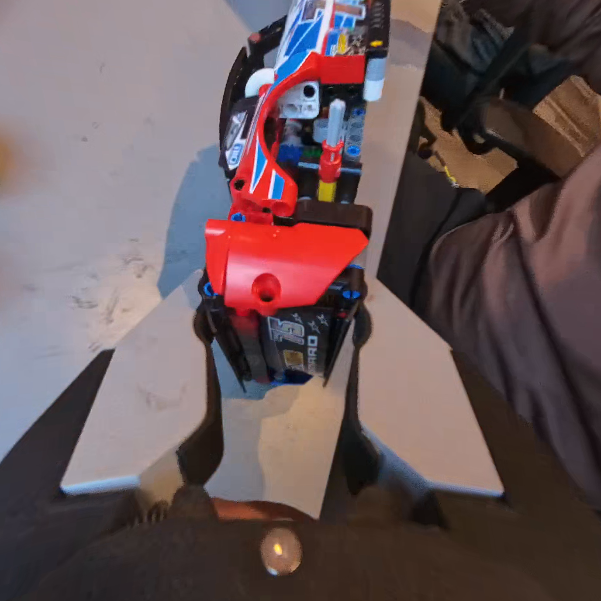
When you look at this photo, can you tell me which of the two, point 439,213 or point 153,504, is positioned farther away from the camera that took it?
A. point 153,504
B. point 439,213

B. point 439,213

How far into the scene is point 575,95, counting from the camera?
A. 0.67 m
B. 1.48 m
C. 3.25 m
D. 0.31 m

C. 3.25 m

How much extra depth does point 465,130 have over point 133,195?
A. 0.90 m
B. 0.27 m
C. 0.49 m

A. 0.90 m

